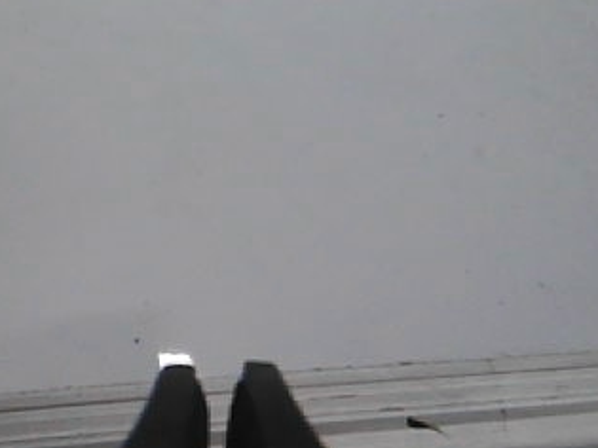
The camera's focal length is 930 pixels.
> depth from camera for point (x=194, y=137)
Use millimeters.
Close to 173 mm.
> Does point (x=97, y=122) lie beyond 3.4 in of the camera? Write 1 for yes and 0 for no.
1
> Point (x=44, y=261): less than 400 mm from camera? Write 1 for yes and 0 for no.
1
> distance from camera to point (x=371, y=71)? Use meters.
That's 0.184 m.
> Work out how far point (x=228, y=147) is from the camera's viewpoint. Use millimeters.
About 175 mm.
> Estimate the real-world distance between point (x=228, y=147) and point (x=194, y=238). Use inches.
Around 0.7 in.
